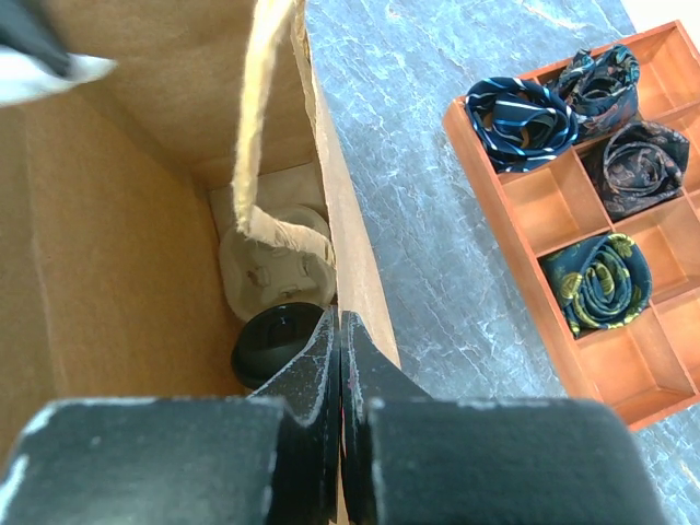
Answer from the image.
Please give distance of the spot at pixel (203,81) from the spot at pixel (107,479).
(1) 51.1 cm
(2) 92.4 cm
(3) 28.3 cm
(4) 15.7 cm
3
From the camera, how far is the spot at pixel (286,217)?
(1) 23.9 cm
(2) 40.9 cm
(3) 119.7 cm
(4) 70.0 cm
2
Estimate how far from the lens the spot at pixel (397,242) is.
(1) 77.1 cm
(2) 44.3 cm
2
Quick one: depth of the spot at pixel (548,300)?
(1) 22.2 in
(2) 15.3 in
2
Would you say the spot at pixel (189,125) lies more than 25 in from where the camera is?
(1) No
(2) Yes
1
